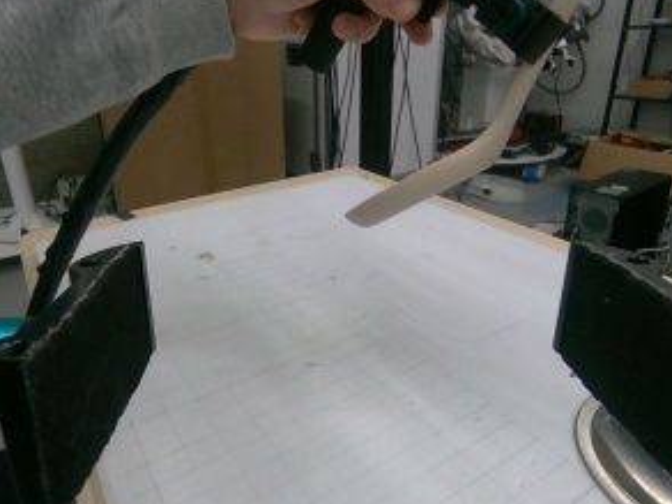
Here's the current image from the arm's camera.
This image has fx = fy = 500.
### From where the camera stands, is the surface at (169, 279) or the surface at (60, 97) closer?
The surface at (60, 97)

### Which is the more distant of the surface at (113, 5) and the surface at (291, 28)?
The surface at (291, 28)

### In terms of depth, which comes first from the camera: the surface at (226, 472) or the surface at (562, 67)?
The surface at (226, 472)

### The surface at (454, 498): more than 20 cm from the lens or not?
Yes

